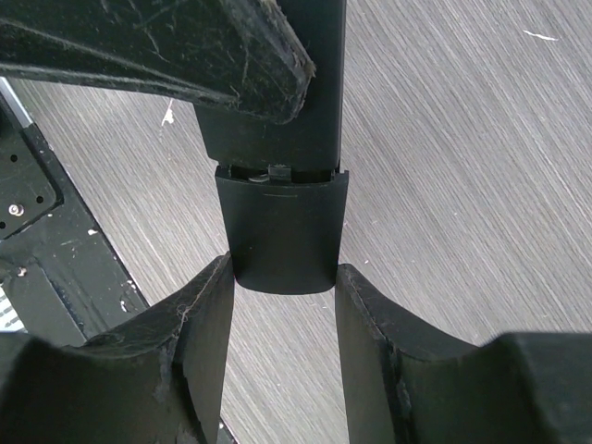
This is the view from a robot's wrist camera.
Need depth of point (379, 76) from the camera.
A: 31.0 centimetres
B: 13.4 centimetres
C: 20.3 centimetres
=> A
In this picture, how far from the camera is point (332, 177)?
A: 5.5 centimetres
B: 24.2 centimetres
C: 11.6 centimetres
D: 2.6 centimetres
=> C
Could you estimate how far point (240, 334) is from the camera?
A: 47.4 centimetres
B: 32.9 centimetres
=> B
How far away does point (44, 213) sit from the point where this was shot?
A: 51.1 centimetres
B: 21.1 centimetres
C: 32.8 centimetres
=> C
